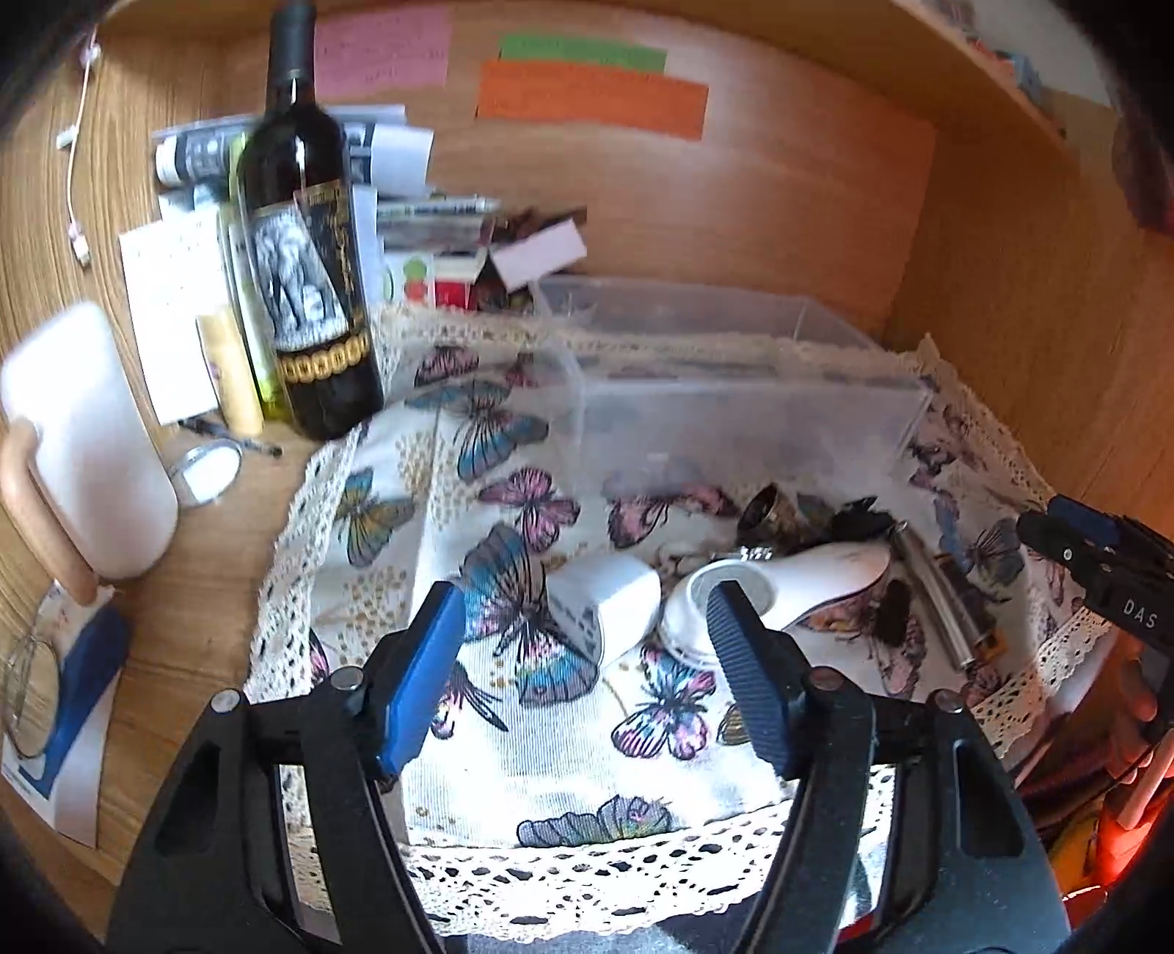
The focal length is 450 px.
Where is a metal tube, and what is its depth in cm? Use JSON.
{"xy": [942, 598], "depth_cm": 19.7}
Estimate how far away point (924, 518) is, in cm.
25.6
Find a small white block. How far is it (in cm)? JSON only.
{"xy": [613, 605], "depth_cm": 15.4}
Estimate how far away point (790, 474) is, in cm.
26.9
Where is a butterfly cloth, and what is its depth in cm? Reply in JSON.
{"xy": [514, 743], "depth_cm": 14.0}
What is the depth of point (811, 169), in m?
0.351
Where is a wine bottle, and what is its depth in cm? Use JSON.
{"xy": [312, 241], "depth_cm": 18.4}
